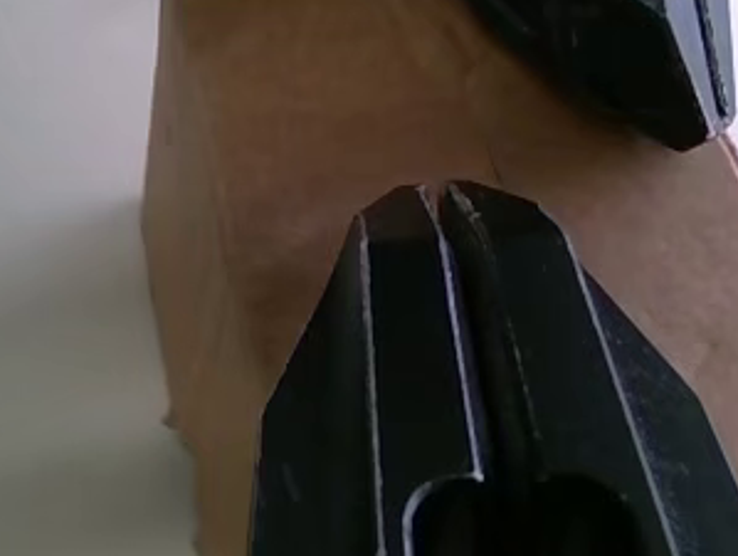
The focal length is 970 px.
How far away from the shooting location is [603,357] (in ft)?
0.23

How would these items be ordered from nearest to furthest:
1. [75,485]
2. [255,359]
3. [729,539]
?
1. [729,539]
2. [255,359]
3. [75,485]

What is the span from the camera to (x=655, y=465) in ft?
0.21

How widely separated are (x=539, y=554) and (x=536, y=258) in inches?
1.08

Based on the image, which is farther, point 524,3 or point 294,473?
point 524,3

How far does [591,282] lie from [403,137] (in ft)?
0.13

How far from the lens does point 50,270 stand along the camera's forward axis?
0.15 m

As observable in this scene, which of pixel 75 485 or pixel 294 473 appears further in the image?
pixel 75 485

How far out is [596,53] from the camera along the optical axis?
11.4 cm

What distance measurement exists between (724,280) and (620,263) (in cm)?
1.3

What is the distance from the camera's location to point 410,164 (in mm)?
113

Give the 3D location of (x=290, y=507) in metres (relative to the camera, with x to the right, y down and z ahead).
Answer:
(-0.005, 0.014, 0.061)

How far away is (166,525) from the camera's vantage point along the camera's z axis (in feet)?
0.45

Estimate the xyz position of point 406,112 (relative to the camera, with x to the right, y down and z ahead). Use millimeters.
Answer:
(4, -20, 116)

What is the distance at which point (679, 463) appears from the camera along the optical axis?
6.4cm

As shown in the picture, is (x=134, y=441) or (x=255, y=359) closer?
(x=255, y=359)

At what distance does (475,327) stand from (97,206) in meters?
0.10

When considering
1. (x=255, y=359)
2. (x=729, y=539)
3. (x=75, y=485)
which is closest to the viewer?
(x=729, y=539)

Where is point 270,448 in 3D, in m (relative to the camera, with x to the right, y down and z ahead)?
(-0.007, 0.011, 0.066)

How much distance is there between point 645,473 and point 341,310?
2.5 centimetres

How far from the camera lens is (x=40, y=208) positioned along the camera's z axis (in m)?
0.15

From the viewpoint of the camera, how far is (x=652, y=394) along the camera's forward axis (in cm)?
6.9
